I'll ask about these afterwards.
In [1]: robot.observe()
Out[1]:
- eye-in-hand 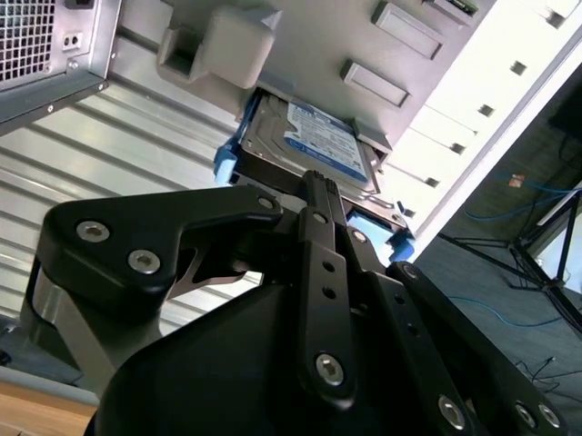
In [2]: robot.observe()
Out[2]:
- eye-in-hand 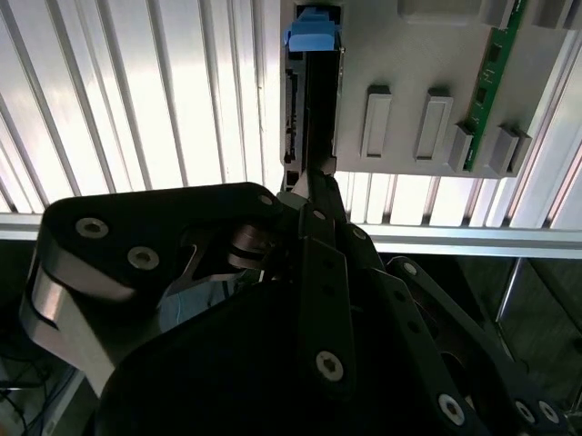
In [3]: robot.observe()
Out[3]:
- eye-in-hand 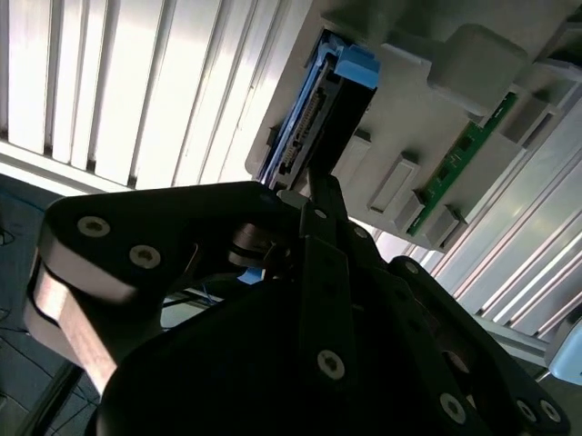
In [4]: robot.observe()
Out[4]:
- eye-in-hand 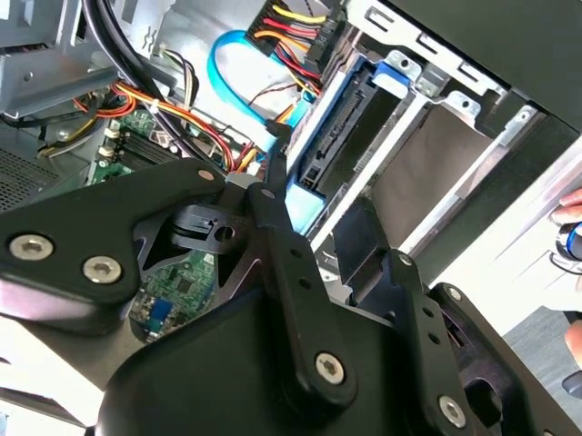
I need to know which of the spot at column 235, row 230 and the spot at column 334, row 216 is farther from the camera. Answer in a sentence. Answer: The spot at column 334, row 216, it's more distant.
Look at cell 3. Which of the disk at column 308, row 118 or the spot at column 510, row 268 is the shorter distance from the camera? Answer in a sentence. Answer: The closer one is the disk at column 308, row 118.
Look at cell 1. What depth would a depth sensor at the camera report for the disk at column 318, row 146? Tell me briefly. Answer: Roughly 230 mm.
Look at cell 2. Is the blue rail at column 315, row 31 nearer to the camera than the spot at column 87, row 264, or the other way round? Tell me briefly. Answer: the spot at column 87, row 264
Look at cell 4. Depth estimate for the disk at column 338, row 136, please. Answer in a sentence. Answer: That's 188 mm.
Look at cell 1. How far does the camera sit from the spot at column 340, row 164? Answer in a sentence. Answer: It's about 223 mm away.
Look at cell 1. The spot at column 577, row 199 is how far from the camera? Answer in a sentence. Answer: Its depth is about 1057 mm.
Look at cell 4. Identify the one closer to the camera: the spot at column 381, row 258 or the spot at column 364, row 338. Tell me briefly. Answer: Closer: the spot at column 364, row 338
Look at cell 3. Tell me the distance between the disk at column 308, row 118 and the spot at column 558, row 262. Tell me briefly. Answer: About 352 mm.
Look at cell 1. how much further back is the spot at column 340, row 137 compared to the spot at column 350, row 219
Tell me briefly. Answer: Approximately 76 mm.
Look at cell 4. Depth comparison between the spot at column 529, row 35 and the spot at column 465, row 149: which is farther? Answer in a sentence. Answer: The spot at column 465, row 149 is farther.
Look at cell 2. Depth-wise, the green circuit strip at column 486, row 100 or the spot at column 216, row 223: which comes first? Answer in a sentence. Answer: That would be the spot at column 216, row 223.
